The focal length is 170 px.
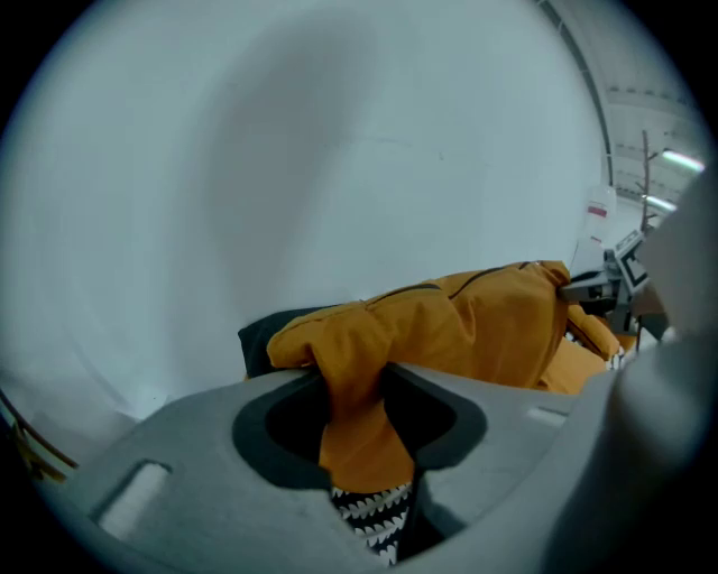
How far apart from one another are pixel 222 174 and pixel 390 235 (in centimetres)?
27.8

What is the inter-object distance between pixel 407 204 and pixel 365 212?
8.0 cm

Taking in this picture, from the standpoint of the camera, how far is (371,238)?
279 mm

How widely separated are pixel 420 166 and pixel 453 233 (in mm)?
156

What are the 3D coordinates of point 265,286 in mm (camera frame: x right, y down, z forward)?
(-152, 5, 257)

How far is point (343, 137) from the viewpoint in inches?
7.92

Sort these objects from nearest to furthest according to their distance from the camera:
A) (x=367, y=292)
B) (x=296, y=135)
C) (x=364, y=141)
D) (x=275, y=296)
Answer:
(x=296, y=135) < (x=364, y=141) < (x=275, y=296) < (x=367, y=292)

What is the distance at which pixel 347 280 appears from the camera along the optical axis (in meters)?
0.298

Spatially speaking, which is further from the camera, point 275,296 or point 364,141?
point 275,296

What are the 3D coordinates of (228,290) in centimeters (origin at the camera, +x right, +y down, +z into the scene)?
(-21.4, 1.2, 24.0)

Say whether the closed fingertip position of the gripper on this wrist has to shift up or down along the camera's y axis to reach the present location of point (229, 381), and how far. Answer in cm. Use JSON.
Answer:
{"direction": "down", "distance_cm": 18.0}

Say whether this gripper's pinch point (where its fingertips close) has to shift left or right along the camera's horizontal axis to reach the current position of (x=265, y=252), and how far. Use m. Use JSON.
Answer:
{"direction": "left", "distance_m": 0.150}

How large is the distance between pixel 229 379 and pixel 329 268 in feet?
1.172

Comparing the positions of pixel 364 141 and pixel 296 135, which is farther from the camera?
pixel 364 141

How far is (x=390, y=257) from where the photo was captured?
11.99 inches

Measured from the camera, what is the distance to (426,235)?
310 mm

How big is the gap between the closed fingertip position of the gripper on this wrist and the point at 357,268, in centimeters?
20.1

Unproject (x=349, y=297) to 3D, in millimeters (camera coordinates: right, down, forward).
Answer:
(-17, 26, 312)

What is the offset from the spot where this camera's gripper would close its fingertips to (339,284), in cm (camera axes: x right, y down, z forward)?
(-4.2, -5.2, 18.6)

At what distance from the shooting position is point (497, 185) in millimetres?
311

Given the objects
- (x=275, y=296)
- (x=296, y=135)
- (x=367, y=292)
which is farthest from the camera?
(x=367, y=292)

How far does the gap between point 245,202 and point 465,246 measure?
432 millimetres

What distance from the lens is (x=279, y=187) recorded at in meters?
0.207

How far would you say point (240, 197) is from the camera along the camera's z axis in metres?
0.194

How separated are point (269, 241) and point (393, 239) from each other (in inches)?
8.00

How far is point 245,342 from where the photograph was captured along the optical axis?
244mm

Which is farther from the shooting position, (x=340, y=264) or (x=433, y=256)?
(x=433, y=256)
